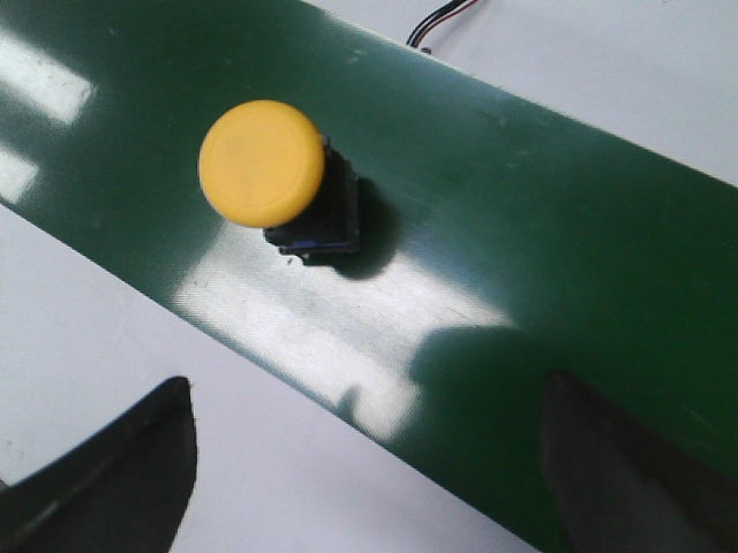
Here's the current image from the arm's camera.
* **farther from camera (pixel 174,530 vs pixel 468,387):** pixel 468,387
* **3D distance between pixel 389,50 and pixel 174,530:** 198 mm
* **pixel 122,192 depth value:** 254 mm
